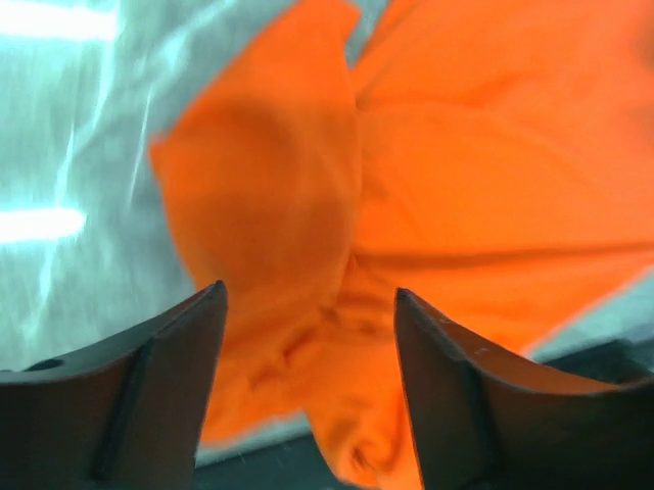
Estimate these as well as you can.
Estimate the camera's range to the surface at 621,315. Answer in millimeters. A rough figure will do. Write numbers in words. four hundred fifty millimetres
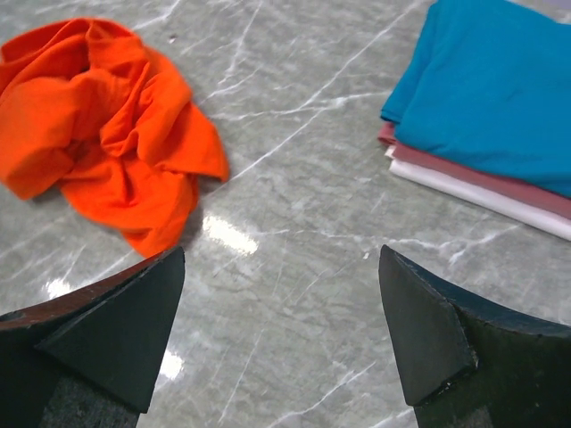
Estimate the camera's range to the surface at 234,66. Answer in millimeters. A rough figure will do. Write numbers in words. four hundred thirty-five millimetres
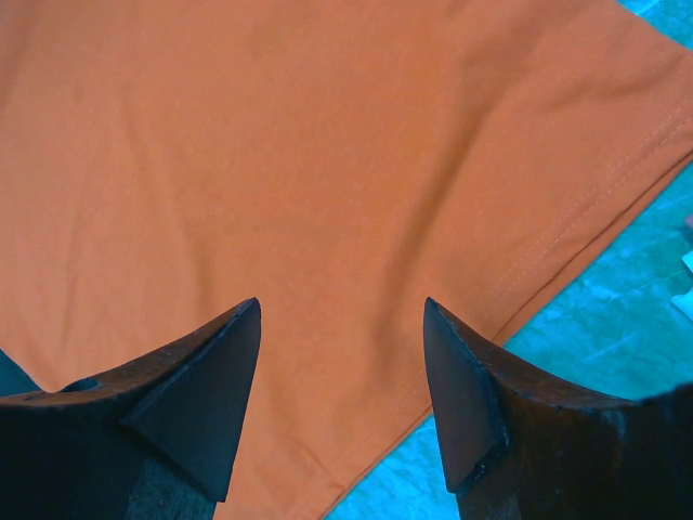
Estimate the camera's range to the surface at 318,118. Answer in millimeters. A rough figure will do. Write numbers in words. two hundred forty-seven millimetres
